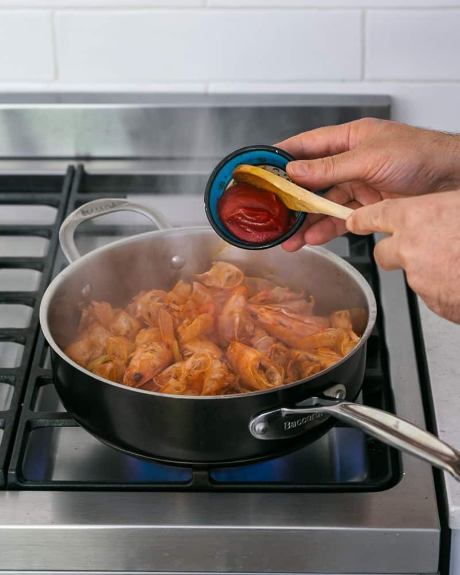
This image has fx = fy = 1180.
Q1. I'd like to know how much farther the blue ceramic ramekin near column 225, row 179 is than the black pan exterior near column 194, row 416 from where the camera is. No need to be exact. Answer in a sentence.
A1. The gap is 137 mm.

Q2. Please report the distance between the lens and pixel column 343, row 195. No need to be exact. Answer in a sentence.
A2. I'd estimate 1121 mm.

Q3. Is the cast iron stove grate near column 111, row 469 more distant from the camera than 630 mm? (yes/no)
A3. yes

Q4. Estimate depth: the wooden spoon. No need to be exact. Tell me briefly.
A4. 982 mm or so.

